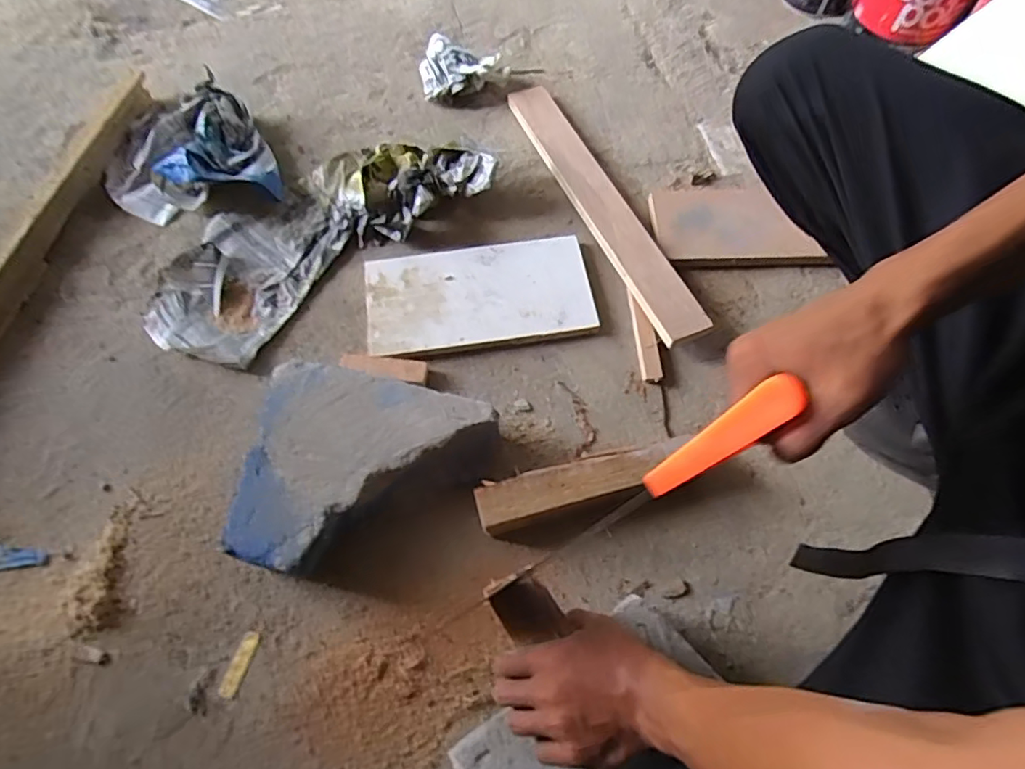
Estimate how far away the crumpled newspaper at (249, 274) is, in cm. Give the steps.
Opposite edges: (310, 198), (176, 352)
Physical size ~ 25.6 cm
Size in the image = sqrt((310 - 176)**2 + (352 - 198)**2) = 204 px
Focal length ~ 570 px
Distance from the camera = focal length * physical size / size in the image = 570 * 25.6 / 204 = 71.5 cm
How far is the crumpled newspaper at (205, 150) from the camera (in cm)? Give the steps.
Opposite edges: (113, 203), (253, 117)
Physical size ~ 21.9 cm
Size in the image = sqrt((253 - 113)**2 + (203 - 117)**2) = 164 px
Distance from the camera = focal length * physical size / size in the image = 570 * 21.9 / 164 = 76.1 cm
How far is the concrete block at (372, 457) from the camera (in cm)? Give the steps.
Opposite edges: (244, 460), (487, 460)
Physical size ~ 24.4 cm
Size in the image = 487 - 244 = 243 px
Distance from the camera = focal length * physical size / size in the image = 570 * 24.4 / 243 = 57.2 cm
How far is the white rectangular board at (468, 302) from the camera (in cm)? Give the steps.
Opposite edges: (365, 313), (590, 283)
Physical size ~ 27.7 cm
Size in the image = sqrt((590 - 365)**2 + (313 - 283)**2) = 227 px
Distance from the camera = focal length * physical size / size in the image = 570 * 27.7 / 227 = 69.6 cm
